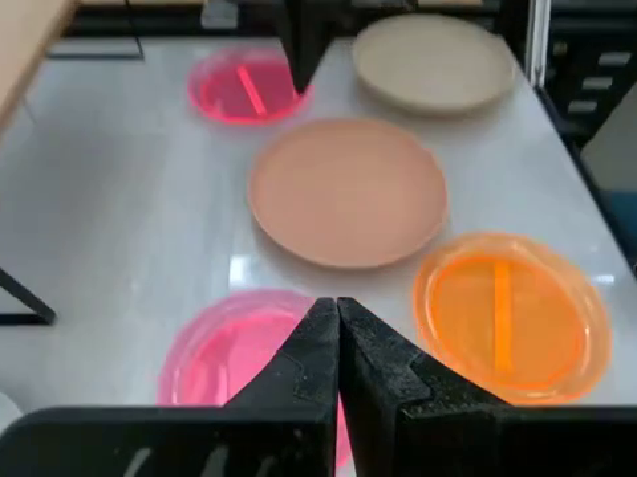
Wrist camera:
In this picture, how far from the camera is pixel (113, 40)?
It's about 58 centimeters away.

Tell me if pixel (510, 298) is nearer to the camera than 16 centimeters. (yes/no)
no

what is distance of pixel (576, 369) to the camera
Looks like 35 centimeters.

